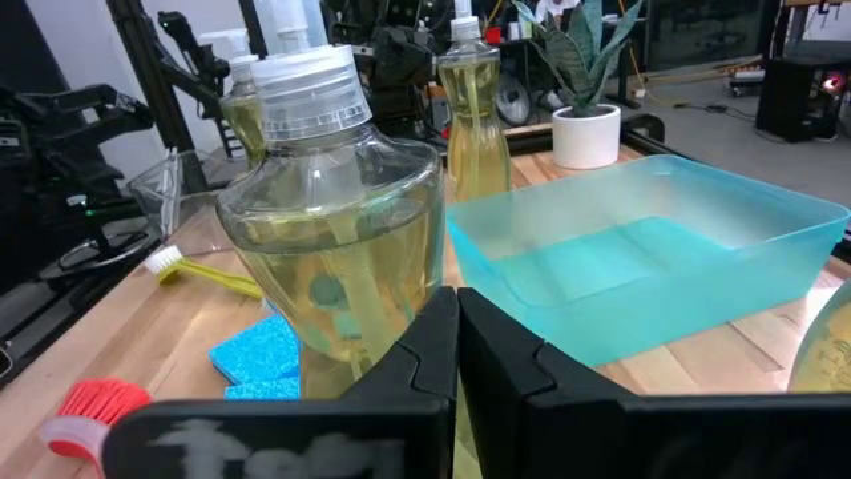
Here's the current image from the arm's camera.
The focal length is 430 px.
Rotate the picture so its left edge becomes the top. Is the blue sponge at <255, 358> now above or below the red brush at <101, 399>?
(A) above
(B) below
B
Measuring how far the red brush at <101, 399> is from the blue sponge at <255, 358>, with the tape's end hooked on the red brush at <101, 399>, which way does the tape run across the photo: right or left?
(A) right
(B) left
A
